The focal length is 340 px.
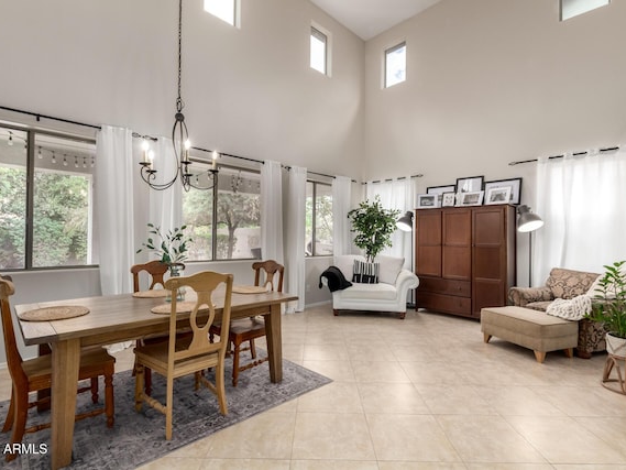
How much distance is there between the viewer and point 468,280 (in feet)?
16.0

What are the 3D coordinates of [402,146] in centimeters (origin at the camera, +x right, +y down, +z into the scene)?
(166, -164, 625)

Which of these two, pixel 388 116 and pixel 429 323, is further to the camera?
pixel 388 116

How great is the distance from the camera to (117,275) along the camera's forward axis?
364 centimetres

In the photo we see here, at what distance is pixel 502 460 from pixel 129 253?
3.75 meters

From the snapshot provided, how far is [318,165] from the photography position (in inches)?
235

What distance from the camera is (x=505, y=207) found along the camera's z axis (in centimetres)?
452

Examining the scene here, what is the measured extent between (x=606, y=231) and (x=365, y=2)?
505cm

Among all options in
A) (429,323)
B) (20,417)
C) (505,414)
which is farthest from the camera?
(429,323)

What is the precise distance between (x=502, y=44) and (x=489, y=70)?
1.27 ft

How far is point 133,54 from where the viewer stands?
153 inches

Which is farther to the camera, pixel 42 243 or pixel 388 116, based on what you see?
pixel 388 116

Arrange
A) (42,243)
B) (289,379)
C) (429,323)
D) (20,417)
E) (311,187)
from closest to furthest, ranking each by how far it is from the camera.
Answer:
(20,417), (289,379), (42,243), (429,323), (311,187)

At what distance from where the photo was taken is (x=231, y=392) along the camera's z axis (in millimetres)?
2665

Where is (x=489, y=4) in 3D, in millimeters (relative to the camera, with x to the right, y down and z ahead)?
(2756, -3595, 5210)

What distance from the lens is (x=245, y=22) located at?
4976 mm

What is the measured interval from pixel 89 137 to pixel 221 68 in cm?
199

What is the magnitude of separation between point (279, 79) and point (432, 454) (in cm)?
526

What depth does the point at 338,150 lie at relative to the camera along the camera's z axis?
6.31 meters

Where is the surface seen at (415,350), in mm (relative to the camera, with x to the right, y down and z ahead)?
(1118, 1259, 3651)

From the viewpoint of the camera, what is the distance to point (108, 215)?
3602 millimetres

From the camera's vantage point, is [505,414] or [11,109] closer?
[505,414]

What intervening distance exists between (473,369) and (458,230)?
7.83ft
